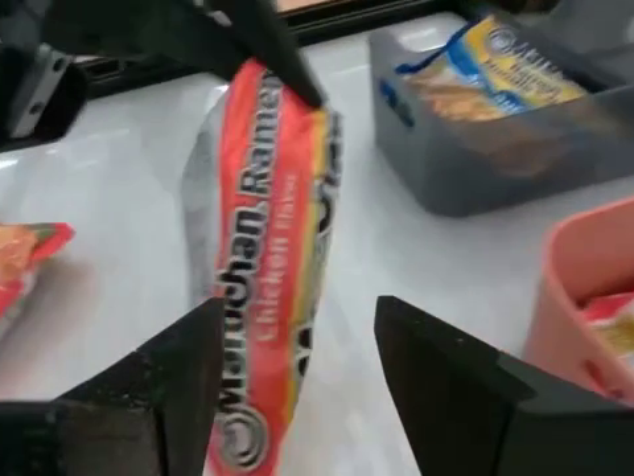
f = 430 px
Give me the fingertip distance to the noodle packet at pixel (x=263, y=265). 0.017 metres
